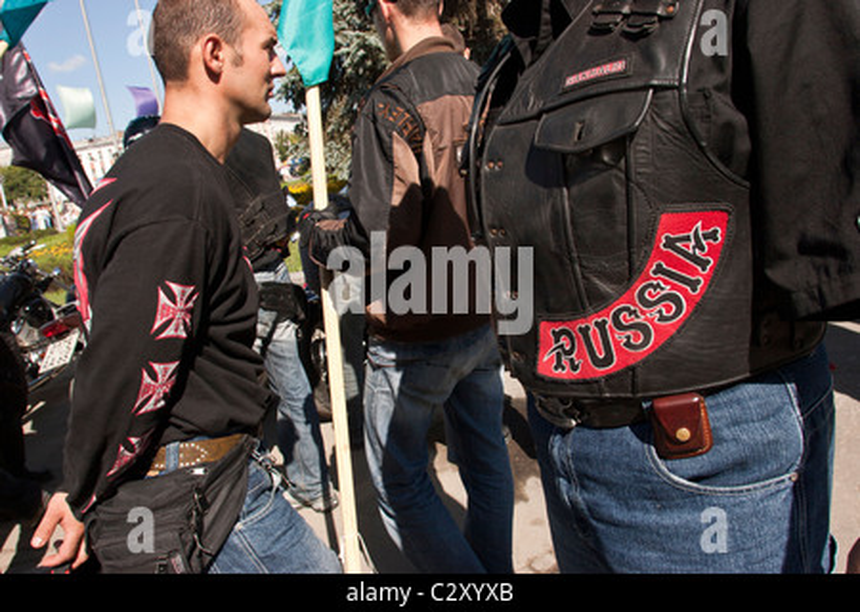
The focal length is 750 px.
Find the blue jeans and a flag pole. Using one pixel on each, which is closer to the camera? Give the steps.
Blue jeans: pixel (702, 492), depth ≈ 95.8 cm
Flag pole: pixel (333, 349), depth ≈ 196.4 cm
Depths: 95.8 < 196.4
Closer to the camera: blue jeans
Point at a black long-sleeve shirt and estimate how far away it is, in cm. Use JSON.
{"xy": [161, 316], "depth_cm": 118.9}
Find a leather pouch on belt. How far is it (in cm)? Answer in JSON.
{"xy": [681, 427], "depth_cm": 94.2}
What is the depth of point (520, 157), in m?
1.029
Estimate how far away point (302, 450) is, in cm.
260.7
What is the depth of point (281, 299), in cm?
241.0
